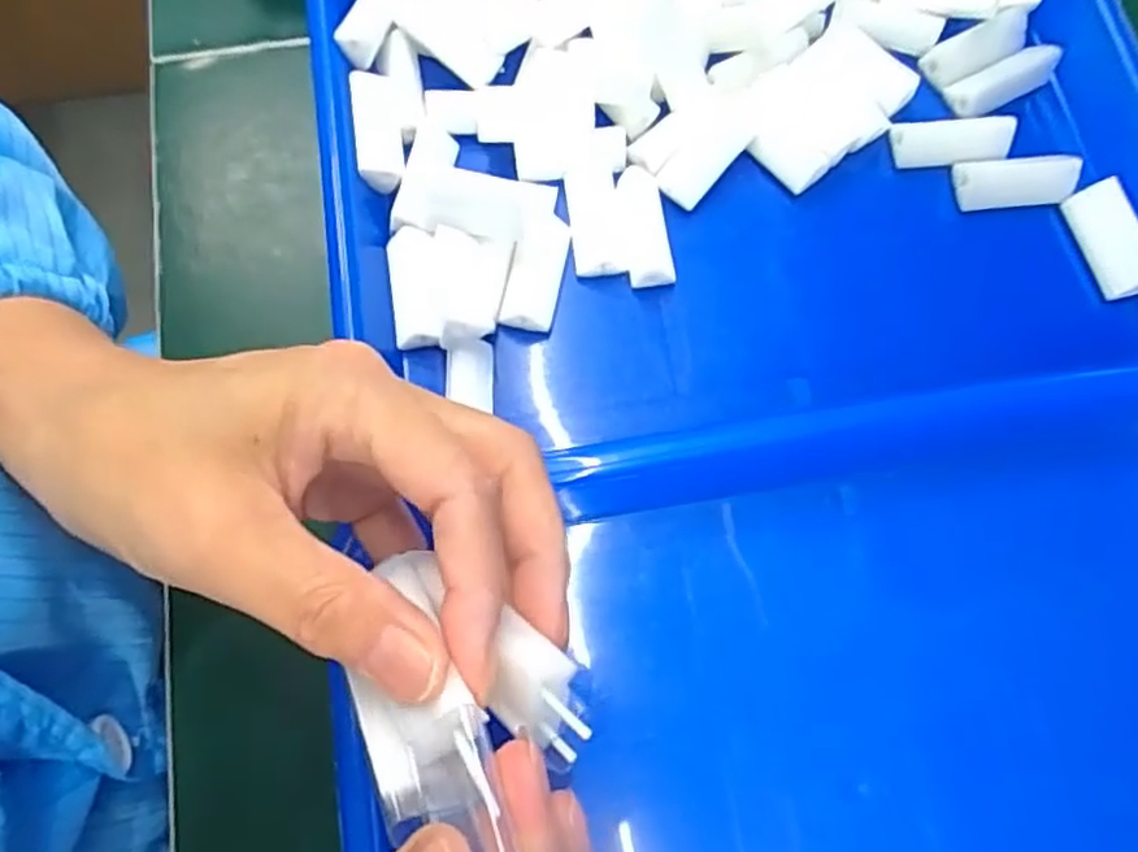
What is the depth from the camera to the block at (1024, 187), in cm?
32.4
